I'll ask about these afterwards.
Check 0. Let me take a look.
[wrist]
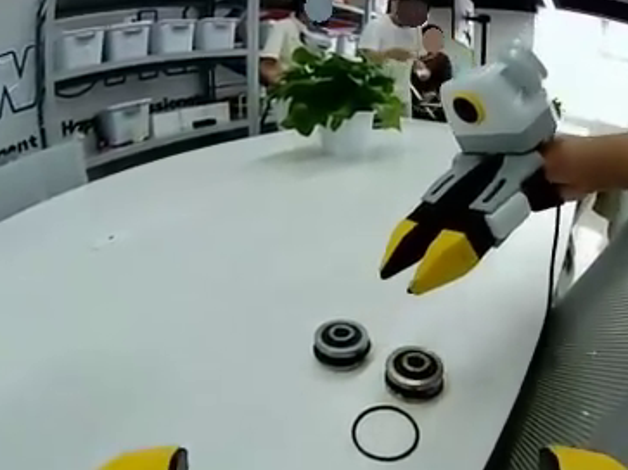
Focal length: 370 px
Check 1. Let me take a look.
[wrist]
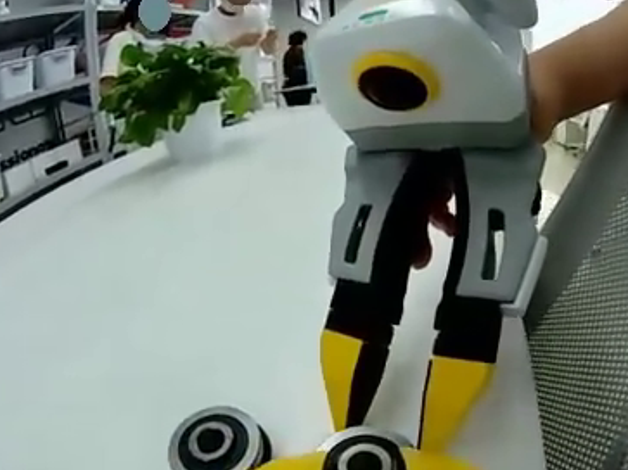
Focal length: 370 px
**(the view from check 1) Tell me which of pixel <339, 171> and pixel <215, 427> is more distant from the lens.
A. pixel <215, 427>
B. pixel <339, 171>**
B

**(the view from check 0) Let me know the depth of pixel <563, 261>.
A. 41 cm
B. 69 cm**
A

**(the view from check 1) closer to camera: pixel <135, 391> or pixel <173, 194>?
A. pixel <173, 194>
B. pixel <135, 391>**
B

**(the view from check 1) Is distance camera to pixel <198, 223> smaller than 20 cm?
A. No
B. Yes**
A

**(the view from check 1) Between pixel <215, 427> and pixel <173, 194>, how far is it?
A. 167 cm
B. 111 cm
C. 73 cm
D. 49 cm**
D

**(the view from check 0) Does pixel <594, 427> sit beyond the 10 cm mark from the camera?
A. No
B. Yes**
B

